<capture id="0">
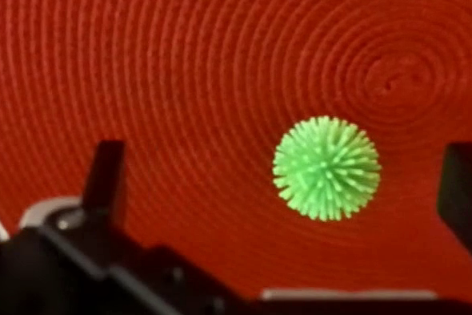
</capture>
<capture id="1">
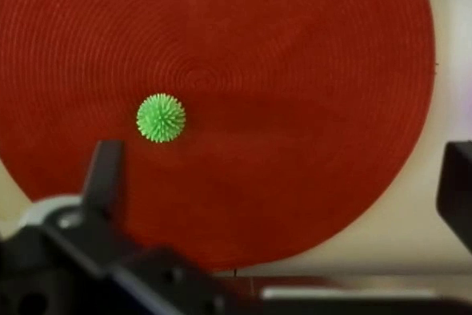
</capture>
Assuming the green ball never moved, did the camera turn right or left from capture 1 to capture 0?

left

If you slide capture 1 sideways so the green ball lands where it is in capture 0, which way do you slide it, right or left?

right

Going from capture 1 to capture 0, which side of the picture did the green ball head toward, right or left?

right

